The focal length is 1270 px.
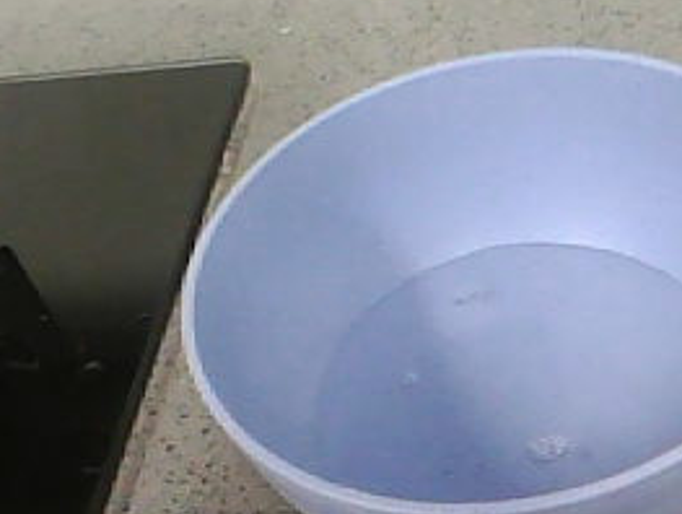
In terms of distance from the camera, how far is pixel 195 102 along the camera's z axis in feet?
1.590

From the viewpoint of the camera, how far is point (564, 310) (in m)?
0.351

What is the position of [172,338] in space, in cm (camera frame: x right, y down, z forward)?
(-5.3, 2.6, 40.0)

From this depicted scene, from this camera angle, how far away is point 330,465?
0.324 m

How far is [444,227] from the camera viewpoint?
1.199ft

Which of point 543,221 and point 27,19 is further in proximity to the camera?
point 27,19

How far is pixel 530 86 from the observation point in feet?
1.138

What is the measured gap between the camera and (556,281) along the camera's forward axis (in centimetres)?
35.7

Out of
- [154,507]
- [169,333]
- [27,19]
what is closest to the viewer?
[154,507]

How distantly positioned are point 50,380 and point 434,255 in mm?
128

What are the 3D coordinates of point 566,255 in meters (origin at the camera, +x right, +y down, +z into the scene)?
(0.064, 0.000, 0.361)

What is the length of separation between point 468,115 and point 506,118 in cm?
1.1

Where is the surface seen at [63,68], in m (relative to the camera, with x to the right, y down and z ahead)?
(-0.115, -0.077, 0.529)

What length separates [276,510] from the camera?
34.4 centimetres

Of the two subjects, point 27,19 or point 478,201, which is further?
point 27,19

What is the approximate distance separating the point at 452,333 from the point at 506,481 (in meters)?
0.050

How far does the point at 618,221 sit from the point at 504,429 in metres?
0.068

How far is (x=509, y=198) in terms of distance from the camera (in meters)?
0.363

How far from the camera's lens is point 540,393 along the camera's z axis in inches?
13.22

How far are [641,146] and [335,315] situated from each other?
9.4 cm

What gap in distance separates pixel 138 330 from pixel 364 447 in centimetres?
10.3

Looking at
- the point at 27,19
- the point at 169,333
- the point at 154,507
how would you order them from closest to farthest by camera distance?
1. the point at 154,507
2. the point at 169,333
3. the point at 27,19
